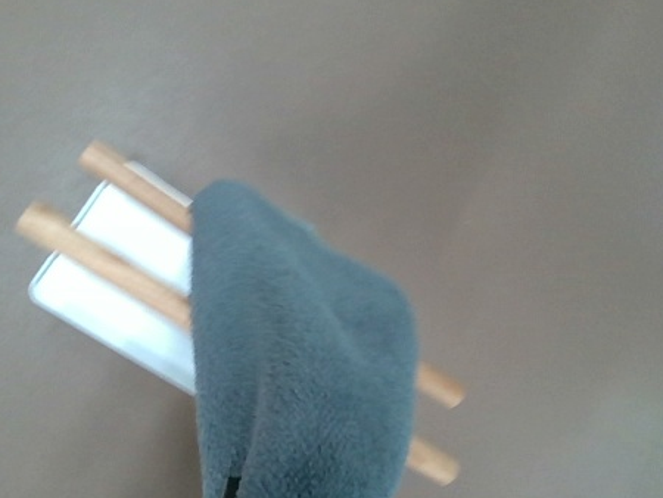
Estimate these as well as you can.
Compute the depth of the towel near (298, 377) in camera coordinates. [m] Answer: The estimated depth of the towel near (298, 377) from the camera is 0.148 meters.
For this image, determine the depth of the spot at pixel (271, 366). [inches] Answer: The spot at pixel (271, 366) appears at a camera distance of 6.0 inches.
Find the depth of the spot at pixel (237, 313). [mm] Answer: The spot at pixel (237, 313) is at a depth of 171 millimeters.
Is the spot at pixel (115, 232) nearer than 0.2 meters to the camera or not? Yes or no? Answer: No
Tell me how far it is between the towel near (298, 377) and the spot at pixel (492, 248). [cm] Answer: The estimated distance from the spot at pixel (492, 248) to the towel near (298, 377) is 34.3 centimeters.
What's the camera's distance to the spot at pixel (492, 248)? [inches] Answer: The camera is separated from the spot at pixel (492, 248) by 18.2 inches.
